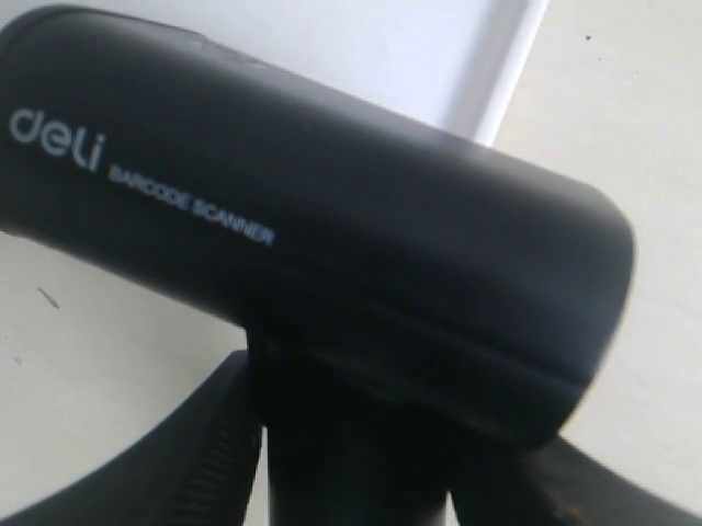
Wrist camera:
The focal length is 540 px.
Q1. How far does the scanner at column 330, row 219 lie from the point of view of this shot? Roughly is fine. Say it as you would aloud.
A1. seven centimetres

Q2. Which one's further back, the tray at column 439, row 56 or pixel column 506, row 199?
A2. the tray at column 439, row 56

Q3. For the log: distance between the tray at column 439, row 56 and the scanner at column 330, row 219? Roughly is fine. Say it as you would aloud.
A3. fifteen centimetres

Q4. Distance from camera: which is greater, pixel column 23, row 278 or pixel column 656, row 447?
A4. pixel column 23, row 278

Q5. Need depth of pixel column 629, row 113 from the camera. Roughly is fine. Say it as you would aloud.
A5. nineteen centimetres

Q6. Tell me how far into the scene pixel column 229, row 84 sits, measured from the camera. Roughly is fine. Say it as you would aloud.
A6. eight centimetres

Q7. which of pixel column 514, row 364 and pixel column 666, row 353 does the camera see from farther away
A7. pixel column 666, row 353

